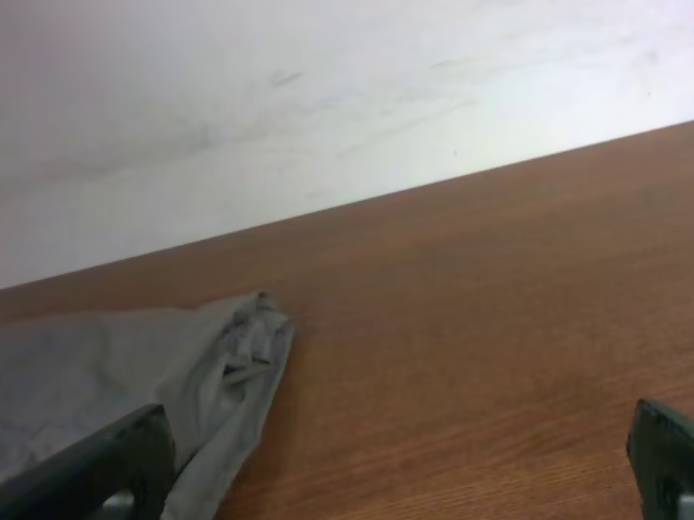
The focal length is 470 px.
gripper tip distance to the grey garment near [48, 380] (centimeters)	37
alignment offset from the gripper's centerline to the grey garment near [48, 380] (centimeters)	left 27 / down 16
